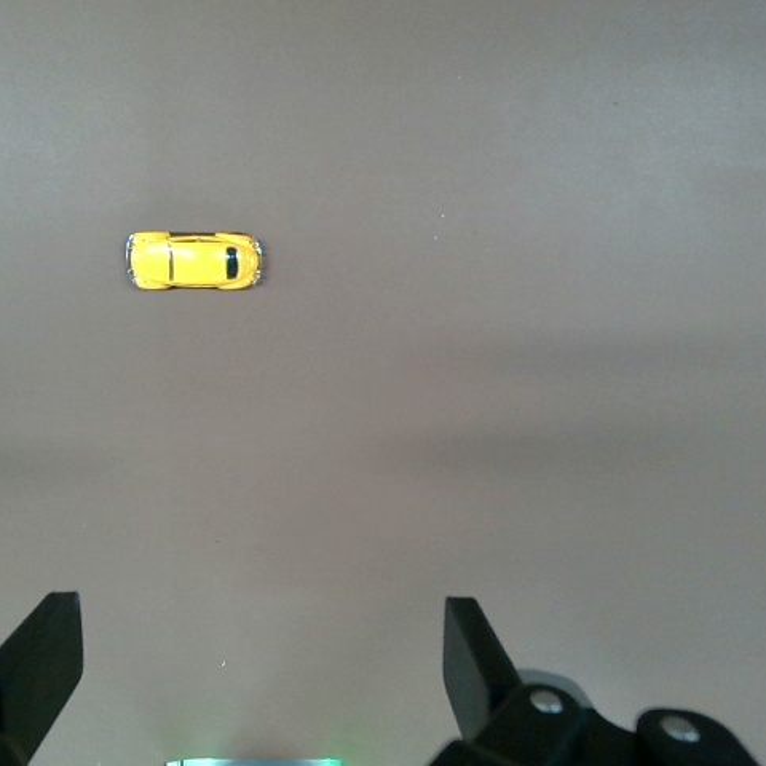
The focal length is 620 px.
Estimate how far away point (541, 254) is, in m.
0.53
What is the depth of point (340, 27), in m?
0.49
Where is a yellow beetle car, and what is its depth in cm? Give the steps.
Position in the image: (165, 259)
Opposite edges: (126, 260), (260, 260)
Size in the image = 260 - 126 = 134 px
Physical size ~ 11.1 cm
Depth = focal length * physical size / size in the image = 620 * 11.1 / 134 = 51.4 cm
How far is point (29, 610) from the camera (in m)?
0.62
